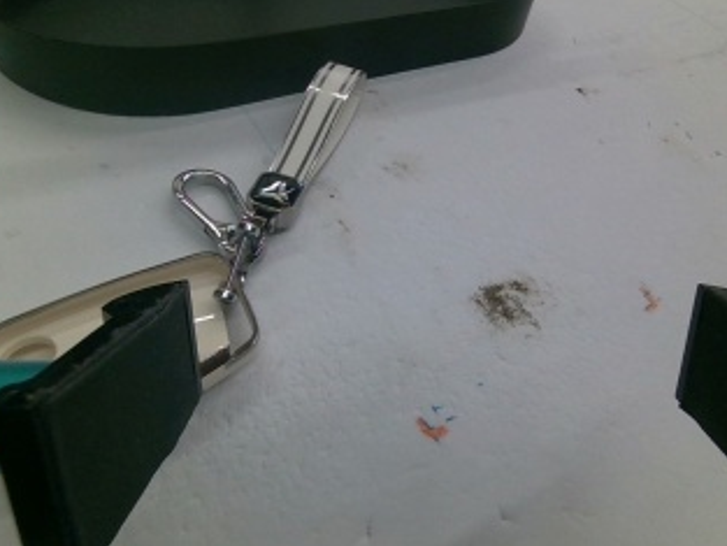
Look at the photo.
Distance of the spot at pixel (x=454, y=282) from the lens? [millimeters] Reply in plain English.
It's about 179 millimeters away.

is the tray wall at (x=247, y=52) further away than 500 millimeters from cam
no

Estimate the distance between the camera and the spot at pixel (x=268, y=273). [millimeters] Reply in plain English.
Looks like 173 millimeters.

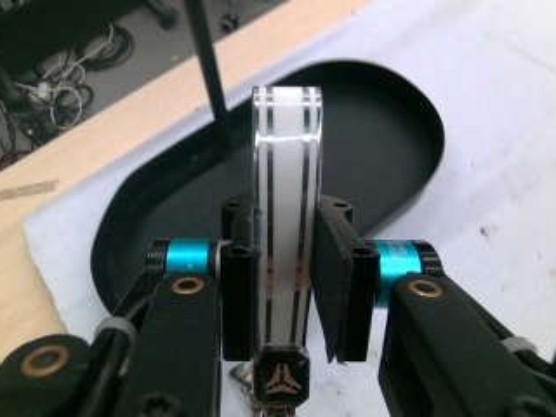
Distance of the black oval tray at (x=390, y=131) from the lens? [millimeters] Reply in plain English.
It's about 339 millimeters away.

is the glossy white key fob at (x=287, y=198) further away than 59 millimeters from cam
yes

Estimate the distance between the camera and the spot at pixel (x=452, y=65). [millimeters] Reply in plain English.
Looks like 370 millimeters.

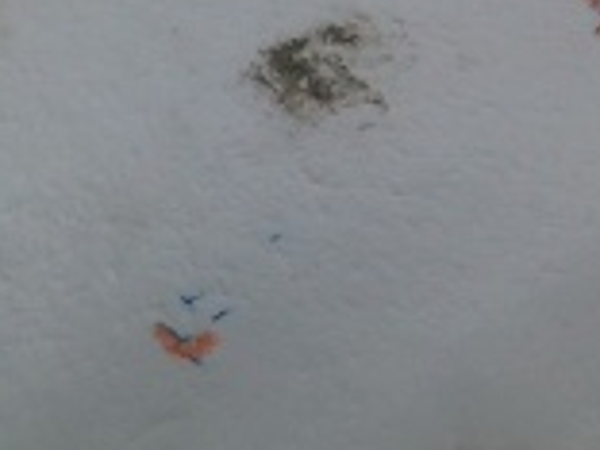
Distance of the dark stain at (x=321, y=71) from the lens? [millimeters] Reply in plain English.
It's about 150 millimeters away.

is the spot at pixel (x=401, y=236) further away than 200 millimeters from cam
no

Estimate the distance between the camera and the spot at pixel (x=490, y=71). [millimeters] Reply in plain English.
Looks like 154 millimeters.

